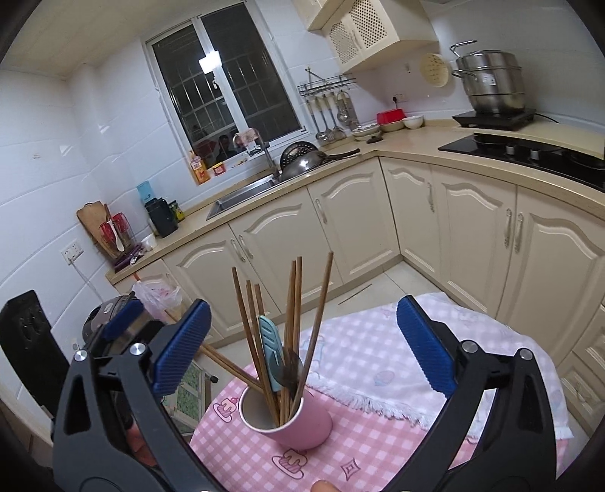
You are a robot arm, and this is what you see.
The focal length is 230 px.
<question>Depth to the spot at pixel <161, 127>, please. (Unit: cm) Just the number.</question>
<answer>131.3</answer>
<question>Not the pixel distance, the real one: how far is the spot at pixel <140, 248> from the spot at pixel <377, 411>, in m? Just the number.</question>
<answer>1.478</answer>
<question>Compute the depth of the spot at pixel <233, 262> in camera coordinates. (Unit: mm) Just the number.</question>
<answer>1195</answer>
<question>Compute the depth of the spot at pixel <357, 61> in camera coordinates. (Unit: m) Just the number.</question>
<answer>1.218</answer>
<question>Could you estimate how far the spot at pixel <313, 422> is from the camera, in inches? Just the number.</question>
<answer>8.0</answer>
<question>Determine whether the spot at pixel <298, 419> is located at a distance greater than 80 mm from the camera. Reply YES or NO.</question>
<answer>YES</answer>
